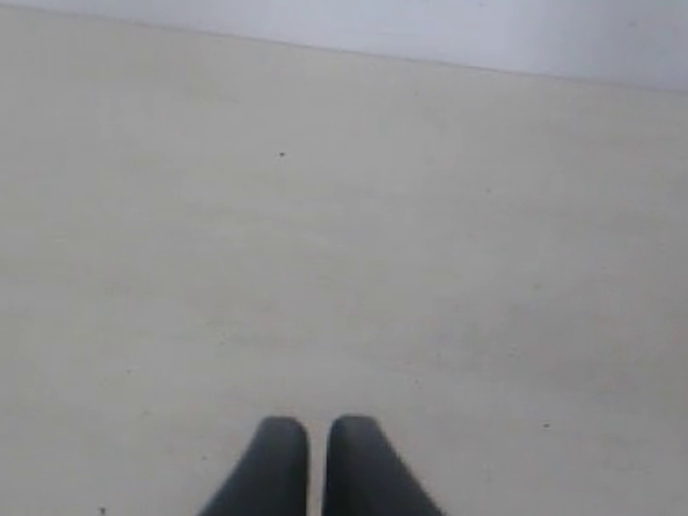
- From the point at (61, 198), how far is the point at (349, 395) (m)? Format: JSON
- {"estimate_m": 0.194}
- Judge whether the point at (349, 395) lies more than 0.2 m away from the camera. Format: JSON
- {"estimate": true}
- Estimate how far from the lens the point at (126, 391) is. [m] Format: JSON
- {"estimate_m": 0.358}
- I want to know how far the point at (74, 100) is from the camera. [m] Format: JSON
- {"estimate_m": 0.554}
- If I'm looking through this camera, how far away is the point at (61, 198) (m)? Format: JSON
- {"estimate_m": 0.465}
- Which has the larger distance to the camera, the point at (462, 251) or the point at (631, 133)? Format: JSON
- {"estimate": "point at (631, 133)"}
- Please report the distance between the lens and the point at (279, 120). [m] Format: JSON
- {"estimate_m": 0.572}
